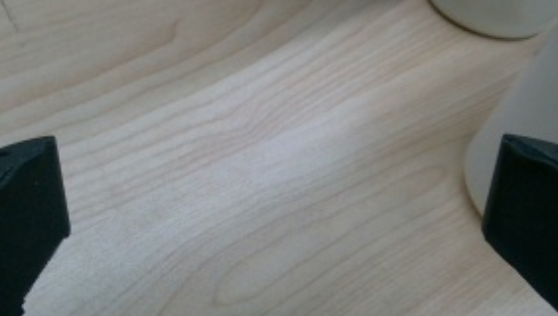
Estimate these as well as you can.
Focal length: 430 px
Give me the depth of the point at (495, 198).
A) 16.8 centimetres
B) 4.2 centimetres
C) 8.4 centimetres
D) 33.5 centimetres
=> C) 8.4 centimetres
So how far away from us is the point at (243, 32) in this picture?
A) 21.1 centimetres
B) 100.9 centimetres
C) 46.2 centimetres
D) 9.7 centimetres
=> A) 21.1 centimetres
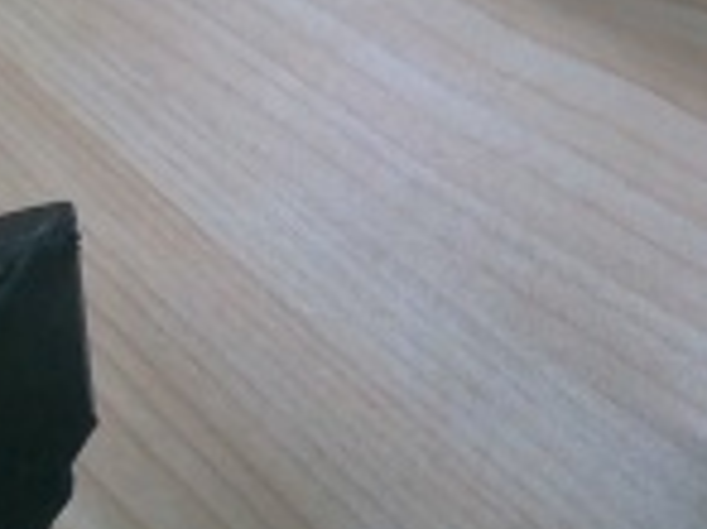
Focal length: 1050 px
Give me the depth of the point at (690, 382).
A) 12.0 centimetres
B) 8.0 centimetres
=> A) 12.0 centimetres
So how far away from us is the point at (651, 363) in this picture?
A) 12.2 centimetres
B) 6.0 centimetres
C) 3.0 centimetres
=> A) 12.2 centimetres
